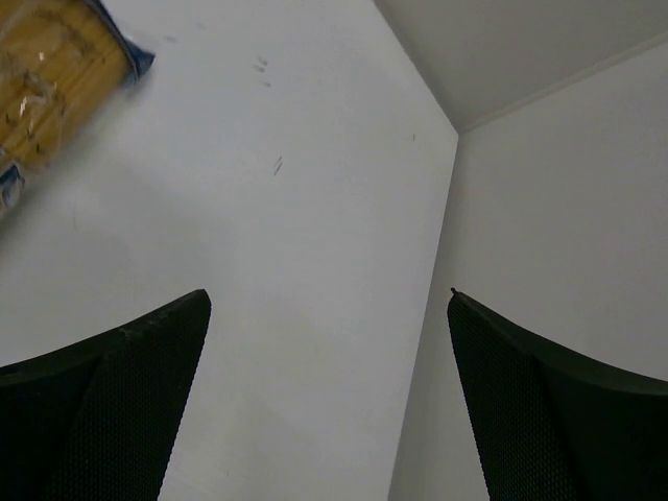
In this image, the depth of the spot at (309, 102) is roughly 40 centimeters.
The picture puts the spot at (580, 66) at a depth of 57 centimeters.
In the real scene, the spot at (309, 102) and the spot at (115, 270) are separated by 25 centimeters, point to point.
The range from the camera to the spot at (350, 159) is 42 centimeters.
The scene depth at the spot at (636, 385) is 7 centimeters.
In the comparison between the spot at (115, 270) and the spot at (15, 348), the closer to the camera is the spot at (15, 348).
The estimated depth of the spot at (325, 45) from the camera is 44 centimeters.
